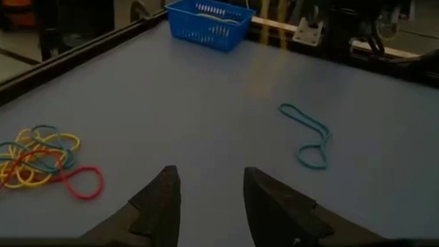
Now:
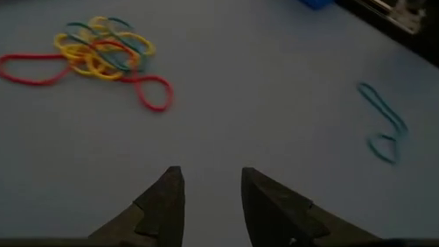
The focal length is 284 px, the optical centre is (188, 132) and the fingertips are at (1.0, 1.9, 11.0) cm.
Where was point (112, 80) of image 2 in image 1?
[43, 184]
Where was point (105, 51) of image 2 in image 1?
[32, 160]
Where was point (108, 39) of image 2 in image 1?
[34, 149]
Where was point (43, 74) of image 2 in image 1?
out of view
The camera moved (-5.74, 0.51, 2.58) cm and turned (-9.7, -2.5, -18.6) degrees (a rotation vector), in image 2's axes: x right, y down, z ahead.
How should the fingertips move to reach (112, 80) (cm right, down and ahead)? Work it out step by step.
In image 1: (43, 184)
Lens distortion: small
With the camera's turn undone = (43, 184) rotated by (9.7, 2.5, 18.6) degrees = (57, 90)
Disparity in x = 57 - 112 = -55 px
Pixels from centre = 57 - 188 = -131 px
Depth = (focal length * move right - pixels from centre * move ahead) / disparity = (284 * (-5.74) - (-131) * 2.58) / (-55) = (-1630.16 - (-337.98)) / (-55) = -1292.18 / (-55) = 23.5 cm
Right of the camera = (x - centre x) * depth / focal length = (112 - 188) * 23.5 / 284 = -6.3 cm
Down from the camera = (y - centre y) * depth / focal length = (80 - 132) * 23.5 / 284 = -4.3 cm
Offset = (right, down, depth) - fingertips = (-6.3, -4.3, 23.5) - (1.0, 1.9, 11.0) = (-7.3, -6.2, 12.5) cm
Between the fingers? no
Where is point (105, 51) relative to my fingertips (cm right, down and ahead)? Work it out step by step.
In image 1: (32, 160)
Lens distortion: small
With the camera's turn undone = (32, 160) rotated by (9.7, 2.5, 18.6) degrees = (53, 64)
Disparity in x = 53 - 105 = -52 px
Pixels from centre = 53 - 188 = -135 px
Depth = (focal length * move right - pixels from centre * move ahead) / disparity = (284 * (-5.74) - (-135) * 2.58) / (-52) = (-1630.16 - (-348.3)) / (-52) = -1281.86 / (-52) = 24.7 cm
Right of the camera = (x - centre x) * depth / focal length = (105 - 188) * 24.7 / 284 = -7.2 cm
Down from the camera = (y - centre y) * depth / focal length = (51 - 132) * 24.7 / 284 = -7.0 cm
Offset = (right, down, depth) - fingertips = (-7.2, -7.0, 24.7) - (1.0, 1.9, 11.0) = (-8.2, -8.9, 13.7) cm
Between the fingers? no
